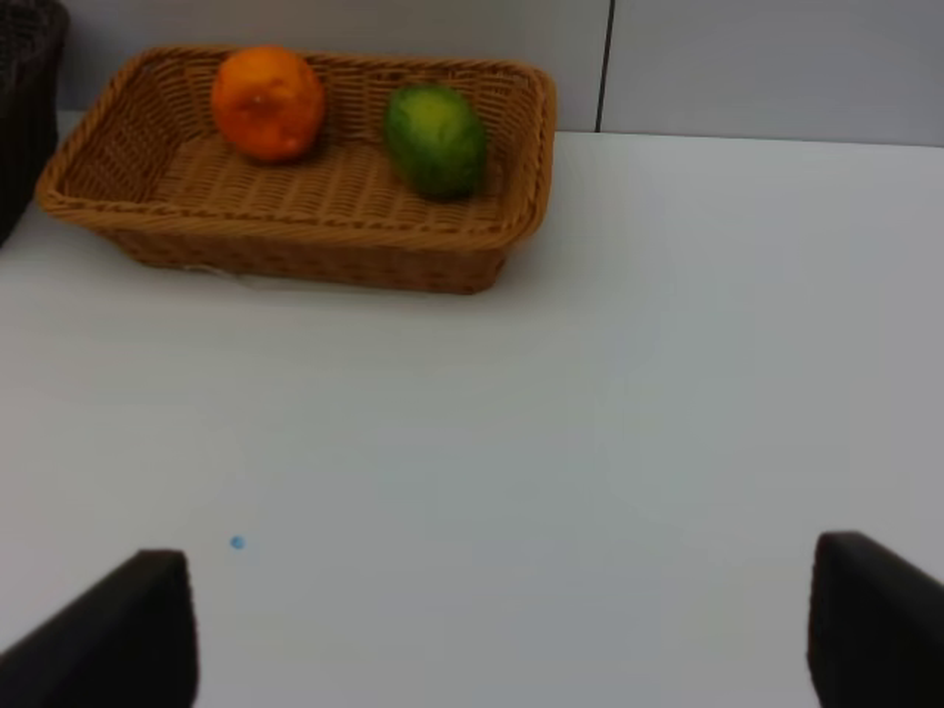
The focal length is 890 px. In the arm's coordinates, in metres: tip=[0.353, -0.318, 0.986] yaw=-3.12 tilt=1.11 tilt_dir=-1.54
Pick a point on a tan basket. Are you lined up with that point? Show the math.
Tan basket: pixel (295, 248)
Spot straight below the gripper: below the picture
Error right in the picture ≈ -0.111 m
Error up in the picture ≈ 0.334 m
Picture right, in the arm's axes = (cos(yaw), sin(yaw)) = (cos(-3.12), sin(-3.12)) = (-1.000, -0.022)
Picture up, in the arm's axes = (-sin(yaw), cos(yaw)) = (0.022, -1.000)
Move = error right × picture right + error up × picture up = -0.111 × (-1.000, -0.022) + 0.334 × (0.022, -1.000) = (0.118, -0.332) m
Target = tip + move = (0.353, -0.318) + (0.118, -0.332) = (0.471, -0.650) m
Distance to move = √(0.118² + (-0.332)²) = 0.352 m
Lined up (within 0.02 m)? 0.352 ≥ 0.02, so no
